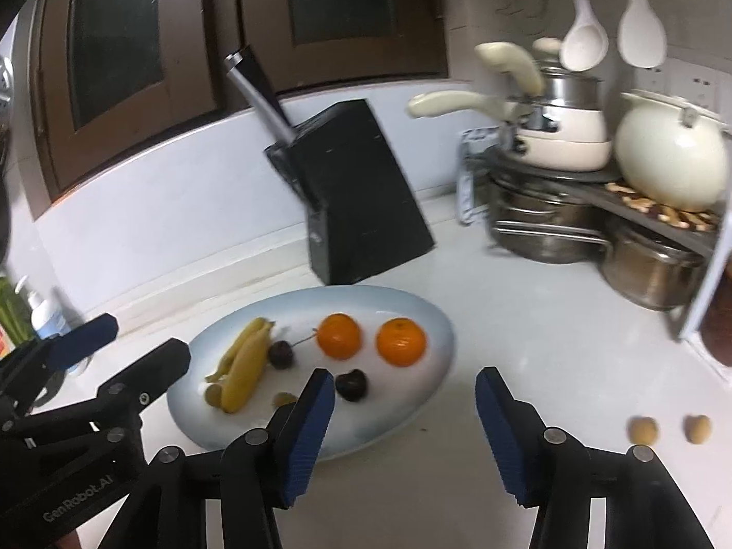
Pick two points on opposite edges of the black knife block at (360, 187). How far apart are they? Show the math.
Physical size ≈ 13.0 cm
Edge pixels: (306, 212), (401, 169)
Apparent size = √((401 - 306)² + (212 - 169)²) = 104 px
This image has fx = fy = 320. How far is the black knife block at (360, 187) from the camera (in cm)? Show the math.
Depth = focal length × physical size / apparent size = 320 × 13.0 / 104 = 40.0 cm
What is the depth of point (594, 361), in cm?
28.0
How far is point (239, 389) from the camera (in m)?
0.264
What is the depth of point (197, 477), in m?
0.058
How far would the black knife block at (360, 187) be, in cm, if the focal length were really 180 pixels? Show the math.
Depth = focal length × physical size / apparent size = 180 × 13.0 / 104 = 22.5 cm
